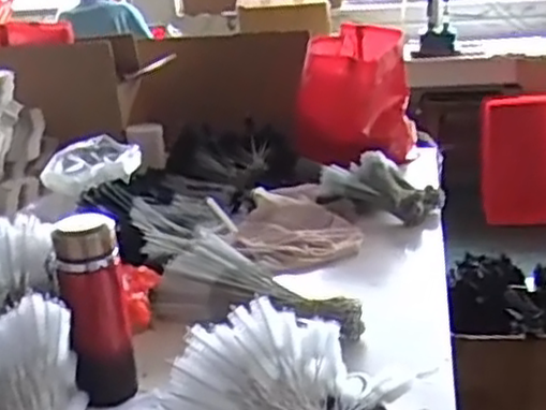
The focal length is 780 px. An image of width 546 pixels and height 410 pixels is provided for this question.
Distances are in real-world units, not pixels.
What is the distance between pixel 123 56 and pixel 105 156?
0.381 m

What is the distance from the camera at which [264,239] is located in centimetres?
128.0

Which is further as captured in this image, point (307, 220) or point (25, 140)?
point (25, 140)

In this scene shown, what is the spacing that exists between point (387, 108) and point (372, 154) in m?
0.204

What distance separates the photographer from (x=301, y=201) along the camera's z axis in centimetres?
139.6

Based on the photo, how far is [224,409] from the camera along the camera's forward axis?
0.705m

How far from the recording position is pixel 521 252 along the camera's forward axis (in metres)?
2.656

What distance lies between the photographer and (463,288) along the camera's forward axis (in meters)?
1.553

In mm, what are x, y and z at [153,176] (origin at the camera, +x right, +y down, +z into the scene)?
(-236, -56, 1553)

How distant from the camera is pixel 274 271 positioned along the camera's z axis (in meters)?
1.201

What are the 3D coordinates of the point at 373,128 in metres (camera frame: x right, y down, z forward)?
(0.210, -0.160, 1.613)

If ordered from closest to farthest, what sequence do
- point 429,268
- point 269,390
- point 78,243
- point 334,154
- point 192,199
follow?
point 269,390 < point 78,243 < point 429,268 < point 192,199 < point 334,154

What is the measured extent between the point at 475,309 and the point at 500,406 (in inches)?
7.54

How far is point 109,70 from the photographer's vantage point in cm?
168.0

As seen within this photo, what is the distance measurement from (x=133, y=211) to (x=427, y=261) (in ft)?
1.531

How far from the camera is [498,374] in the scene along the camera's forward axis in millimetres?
1401

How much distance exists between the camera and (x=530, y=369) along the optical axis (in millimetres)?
1398

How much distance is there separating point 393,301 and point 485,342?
1.214ft

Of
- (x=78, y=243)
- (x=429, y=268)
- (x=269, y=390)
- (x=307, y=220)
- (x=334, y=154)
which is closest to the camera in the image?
(x=269, y=390)

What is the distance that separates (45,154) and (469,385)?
0.939 m

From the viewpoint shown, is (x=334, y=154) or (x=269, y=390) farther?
(x=334, y=154)

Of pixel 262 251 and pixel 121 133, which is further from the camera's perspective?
pixel 121 133

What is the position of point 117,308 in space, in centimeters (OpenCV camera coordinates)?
(-17.8, 11.8, 89.5)
